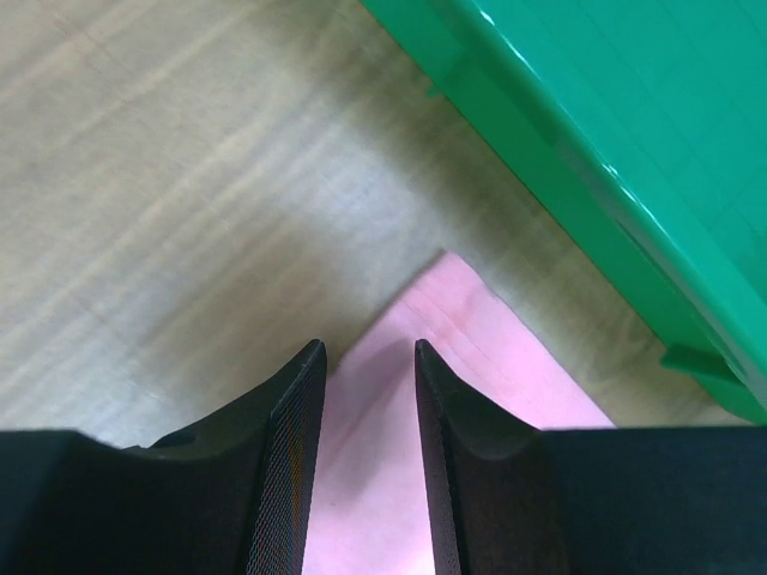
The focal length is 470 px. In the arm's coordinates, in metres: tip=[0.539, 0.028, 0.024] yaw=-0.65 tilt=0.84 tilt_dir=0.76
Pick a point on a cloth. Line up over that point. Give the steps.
Cloth: pixel (368, 518)
Spot straight below the gripper: (364, 348)
Error right in the picture ≈ 0.000 m
Error up in the picture ≈ -0.059 m
Picture right, in the arm's axes = (cos(yaw), sin(yaw)) = (cos(-0.65), sin(-0.65)) = (0.796, -0.605)
Picture up, in the arm's axes = (-sin(yaw), cos(yaw)) = (0.605, 0.796)
Move = error right * picture right + error up * picture up = 0.000 * (0.796, -0.605) + (-0.059) * (0.605, 0.796) = (-0.036, -0.047) m
Target = tip + move = (0.539, 0.028) + (-0.036, -0.047) = (0.503, -0.019) m
Distance to move = sqrt((-0.036)^2 + (-0.047)^2) = 0.059 m
Lined up before the move (within 0.02 m)? 0.059 >= 0.02, so no
